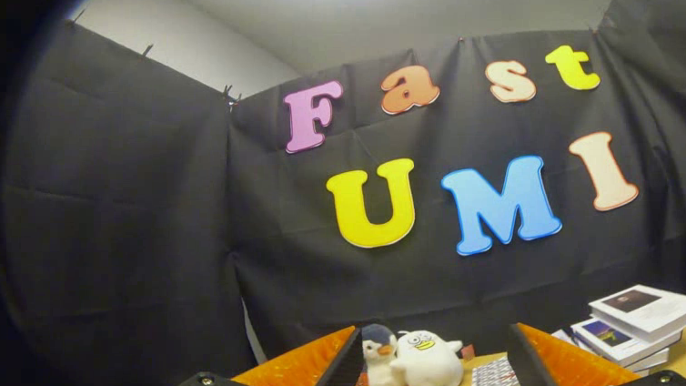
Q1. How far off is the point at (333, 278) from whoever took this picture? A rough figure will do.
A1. 103 cm or so.

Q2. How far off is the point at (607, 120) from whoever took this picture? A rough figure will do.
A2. 72 cm or so.

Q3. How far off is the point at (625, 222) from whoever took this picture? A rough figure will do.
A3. 62 cm or so.

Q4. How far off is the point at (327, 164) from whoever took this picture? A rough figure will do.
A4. 115 cm or so.

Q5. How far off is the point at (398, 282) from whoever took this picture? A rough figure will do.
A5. 93 cm or so.

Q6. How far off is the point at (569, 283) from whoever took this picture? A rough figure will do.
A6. 68 cm or so.

